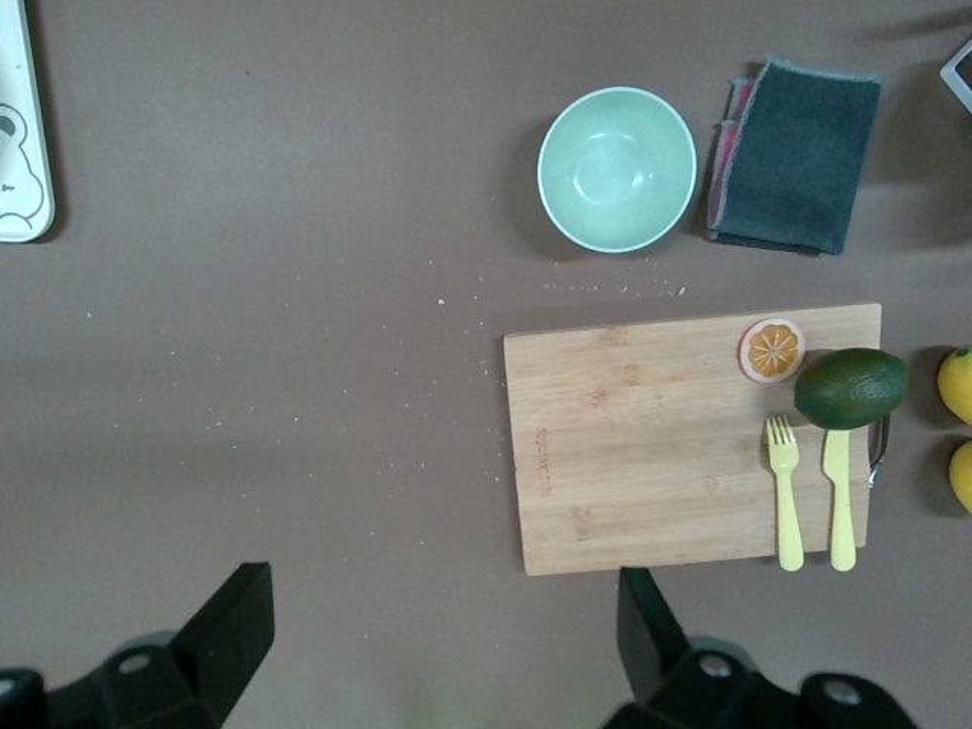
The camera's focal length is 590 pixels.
Grasp planning: width of the blue bowl @ (615, 167)? Measure in cm. 11.8cm, roughly.
What's the z-distance of the blue bowl @ (615, 167) from the camera? Measure in cm. About 47.9cm from the camera.
